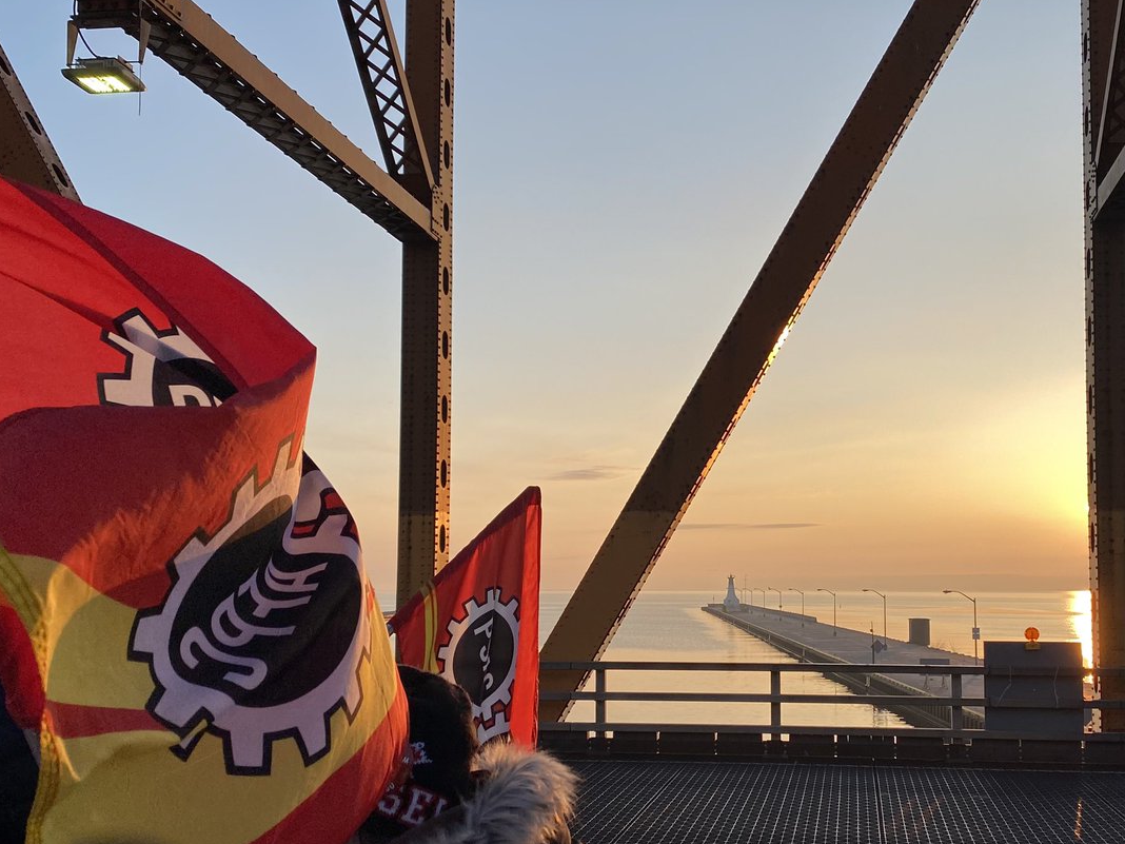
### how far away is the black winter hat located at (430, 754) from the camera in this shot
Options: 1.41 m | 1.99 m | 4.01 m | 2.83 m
2.83 m

